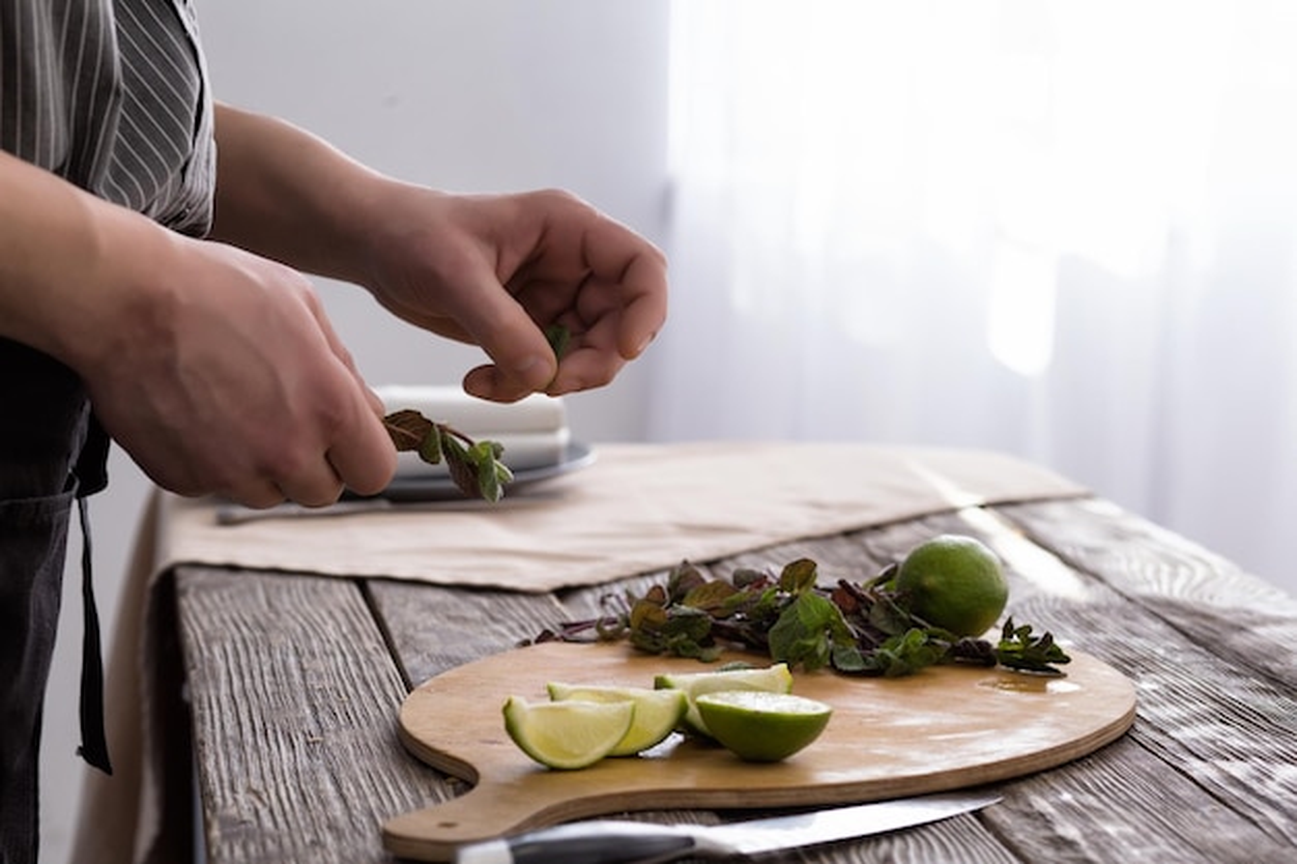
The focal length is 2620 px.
**Would you mind estimating how wide the lime slice at (645,711) is (m)? Roughly is fine.**
0.03m

**Give your best guess for how wide the whole lime at (954,585) is. (in m) Roughly is fine.**
0.05m

**In this image, which is closer: the lime slice at (645,711) or the whole lime at (954,585)?**
the lime slice

**Report the longest visible dimension of the lime slice at (645,711). (in m) Roughly is fine.**
0.06m

